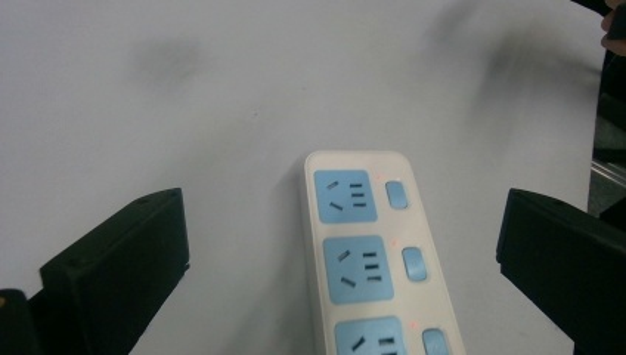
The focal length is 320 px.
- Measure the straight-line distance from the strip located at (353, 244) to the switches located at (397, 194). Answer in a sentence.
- The distance of the strip located at (353, 244) from the switches located at (397, 194) is about 4.4 cm.
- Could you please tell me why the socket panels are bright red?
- The socket panels are actually light blue, not red.
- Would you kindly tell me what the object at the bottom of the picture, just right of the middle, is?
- It is a power strip.
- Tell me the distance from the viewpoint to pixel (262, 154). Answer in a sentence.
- Pixel (262, 154) sits 22.8 cm from the camera.
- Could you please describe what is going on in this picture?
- A white power strip with blue socket panels and blue switches lies on a pale, smooth surface. Two dark gripper fingers reach in from the left and right sides, one on either side of it. Part of a hand and some darker background can be seen at the upper right.
